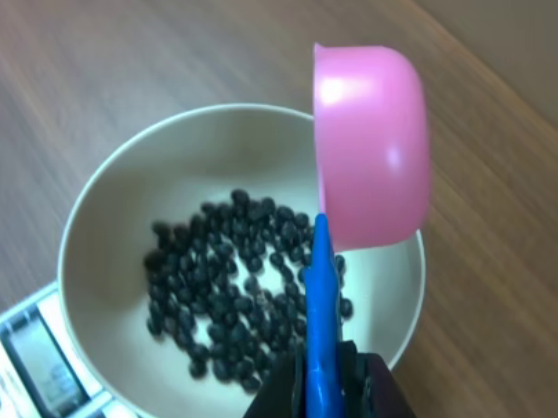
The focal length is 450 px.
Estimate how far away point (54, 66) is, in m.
0.359
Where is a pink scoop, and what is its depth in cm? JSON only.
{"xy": [370, 116], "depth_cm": 12.2}
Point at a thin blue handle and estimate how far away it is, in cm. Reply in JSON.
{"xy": [325, 404], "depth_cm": 7.5}
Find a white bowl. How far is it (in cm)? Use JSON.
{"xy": [220, 149], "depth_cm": 26.3}
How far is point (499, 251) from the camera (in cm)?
34.8
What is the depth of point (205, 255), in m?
0.264
